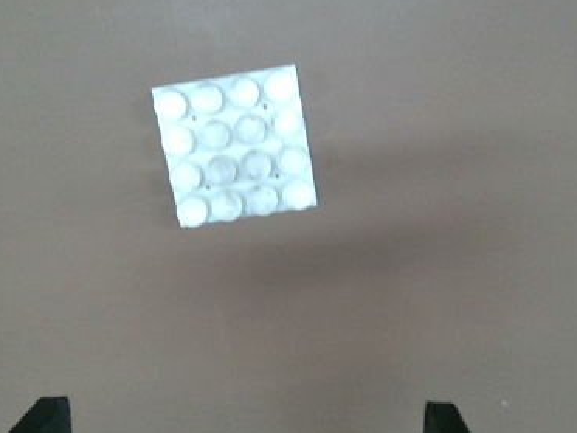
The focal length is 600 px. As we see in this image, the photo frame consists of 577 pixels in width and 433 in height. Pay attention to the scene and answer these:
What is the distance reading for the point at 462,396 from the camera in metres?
0.60

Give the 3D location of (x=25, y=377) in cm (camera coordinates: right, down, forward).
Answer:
(-26.4, 16.2, 60.7)

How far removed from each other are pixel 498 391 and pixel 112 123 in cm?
45.7

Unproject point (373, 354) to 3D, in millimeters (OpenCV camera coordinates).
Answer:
(83, 136, 596)

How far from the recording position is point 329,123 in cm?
54.4

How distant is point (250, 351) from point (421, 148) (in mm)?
257

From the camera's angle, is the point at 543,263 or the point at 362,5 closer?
the point at 362,5

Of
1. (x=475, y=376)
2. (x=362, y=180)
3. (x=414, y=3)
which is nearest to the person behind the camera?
(x=414, y=3)

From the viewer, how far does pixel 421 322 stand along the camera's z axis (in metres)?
0.59

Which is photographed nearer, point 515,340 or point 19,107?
point 19,107

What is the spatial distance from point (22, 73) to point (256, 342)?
1.088 ft

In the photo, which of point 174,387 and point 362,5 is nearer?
point 362,5

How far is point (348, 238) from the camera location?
0.57 meters

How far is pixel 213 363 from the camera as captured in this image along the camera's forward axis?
601 mm

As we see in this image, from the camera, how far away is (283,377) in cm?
60.4

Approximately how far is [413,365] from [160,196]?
0.30 m

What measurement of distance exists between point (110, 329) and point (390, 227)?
289 millimetres

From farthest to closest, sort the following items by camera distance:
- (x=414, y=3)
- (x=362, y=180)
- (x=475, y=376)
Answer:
(x=475, y=376) > (x=362, y=180) > (x=414, y=3)

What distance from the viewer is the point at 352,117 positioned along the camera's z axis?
541 millimetres

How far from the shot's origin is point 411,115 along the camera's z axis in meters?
0.54

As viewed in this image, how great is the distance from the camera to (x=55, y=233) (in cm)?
57.0

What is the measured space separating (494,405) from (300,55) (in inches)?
15.56

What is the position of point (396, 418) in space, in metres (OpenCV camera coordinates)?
(0.109, 0.204, 0.613)
